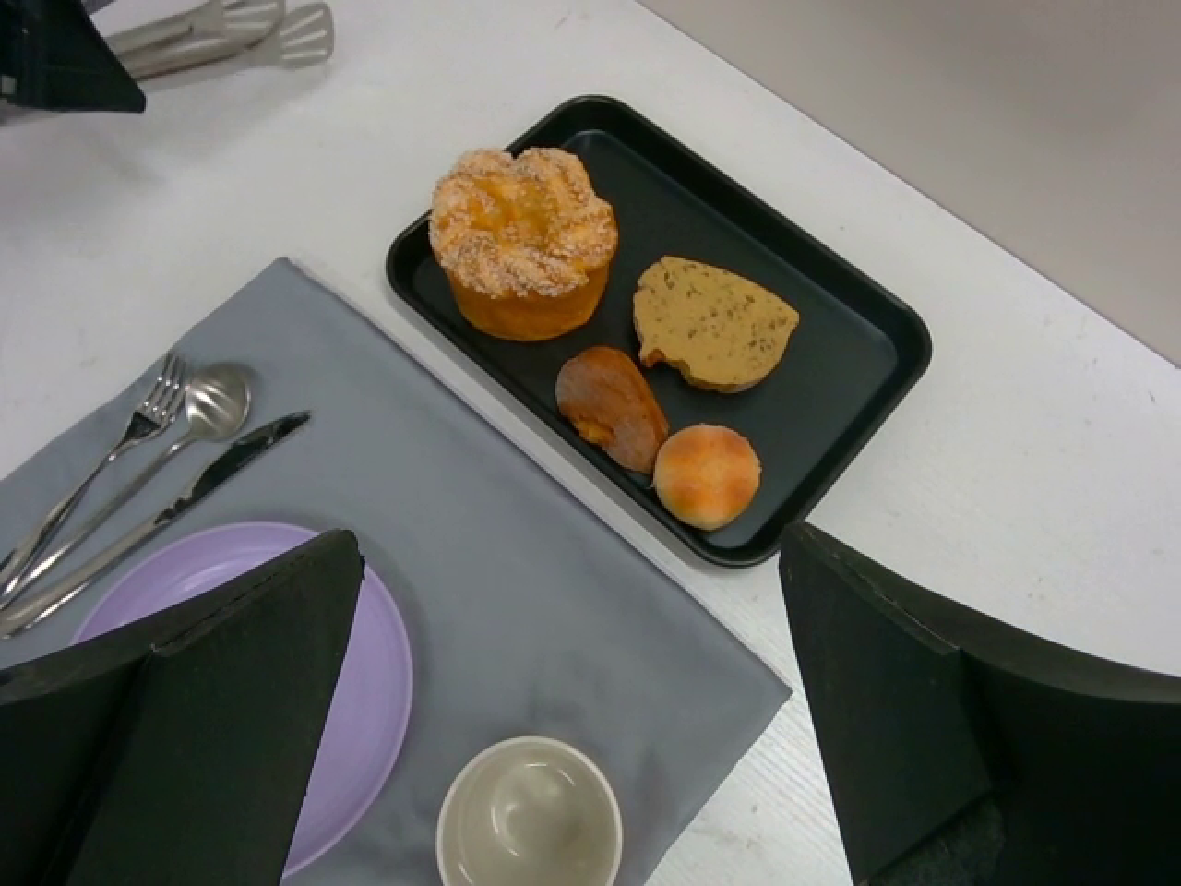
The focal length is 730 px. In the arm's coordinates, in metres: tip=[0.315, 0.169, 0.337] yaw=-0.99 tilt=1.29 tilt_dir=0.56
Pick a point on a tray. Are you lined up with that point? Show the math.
Tray: at (858, 349)
Where the gripper would land if lowered straight down: (560, 693)
Offset right in the image ≈ 0.213 m
Offset up in the image ≈ 0.233 m
Image right, in the arm's axes = (cos(yaw), sin(yaw)) = (cos(-0.99), sin(-0.99)) = (0.549, -0.836)
Image up, in the arm's axes = (-sin(yaw), cos(yaw)) = (0.836, 0.549)
Move = offset right * image right + offset up * image up = 0.213 * (0.549, -0.836) + 0.233 * (0.836, 0.549) = (0.312, -0.050) m
Target = tip + move = (0.315, 0.169) + (0.312, -0.050) = (0.627, 0.119) m
Length of the move = sqrt(0.312^2 + (-0.050)^2) = 0.316 m
Lined up (within 0.02 m)? 0.316 >= 0.02, so no
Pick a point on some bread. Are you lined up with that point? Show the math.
Bread: at (707, 322)
Where the gripper would land if lowered straight down: (560, 693)
Offset right in the image ≈ 0.098 m
Offset up in the image ≈ 0.239 m
Image right, in the arm's axes = (cos(yaw), sin(yaw)) = (cos(-0.99), sin(-0.99)) = (0.549, -0.836)
Image up, in the arm's axes = (-sin(yaw), cos(yaw)) = (0.836, 0.549)
Move = offset right * image right + offset up * image up = 0.098 * (0.549, -0.836) + 0.239 * (0.836, 0.549) = (0.254, 0.049) m
Target = tip + move = (0.315, 0.169) + (0.254, 0.049) = (0.569, 0.218) m
Length of the move = sqrt(0.254^2 + 0.049^2) = 0.259 m
Lined up (within 0.02 m)? 0.259 >= 0.02, so no
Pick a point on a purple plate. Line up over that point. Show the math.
Purple plate: at (375, 687)
Where the gripper would land if lowered straight down: (560, 693)
Offset right in the image ≈ -0.107 m
Offset up in the image ≈ 0.002 m
Image right, in the arm's axes = (cos(yaw), sin(yaw)) = (cos(-0.99), sin(-0.99)) = (0.549, -0.836)
Image up, in the arm's axes = (-sin(yaw), cos(yaw)) = (0.836, 0.549)
Move = offset right * image right + offset up * image up = -0.107 * (0.549, -0.836) + 0.002 * (0.836, 0.549) = (-0.057, 0.091) m
Target = tip + move = (0.315, 0.169) + (-0.057, 0.091) = (0.258, 0.260) m
Length of the move = sqrt((-0.057)^2 + 0.091^2) = 0.107 m
Lined up before moving (within 0.02 m)? 0.107 >= 0.02, so no
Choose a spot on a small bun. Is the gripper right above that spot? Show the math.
Small bun: at (707, 471)
Where the gripper would land if lowered straight down: (560, 693)
Offset right in the image ≈ 0.088 m
Offset up in the image ≈ 0.125 m
Image right, in the arm's axes = (cos(yaw), sin(yaw)) = (cos(-0.99), sin(-0.99)) = (0.549, -0.836)
Image up, in the arm's axes = (-sin(yaw), cos(yaw)) = (0.836, 0.549)
Move = offset right * image right + offset up * image up = 0.088 * (0.549, -0.836) + 0.125 * (0.836, 0.549) = (0.153, -0.005) m
Target = tip + move = (0.315, 0.169) + (0.153, -0.005) = (0.468, 0.164) m
Length of the move = sqrt(0.153^2 + (-0.005)^2) = 0.153 m
Lined up (within 0.02 m)? 0.153 >= 0.02, so no
